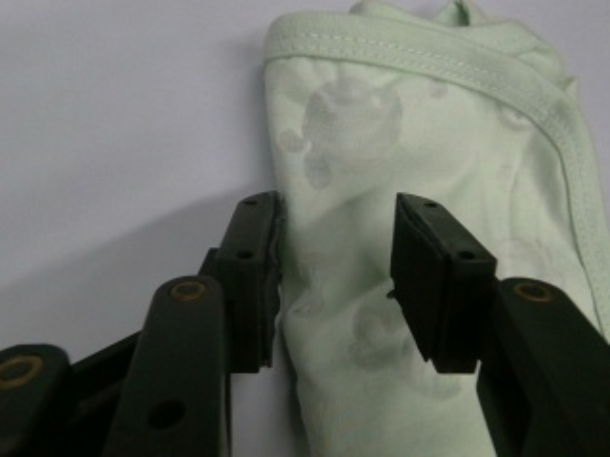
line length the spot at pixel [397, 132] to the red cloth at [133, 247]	no red cloth visible
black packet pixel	no black packet in this image
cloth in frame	true
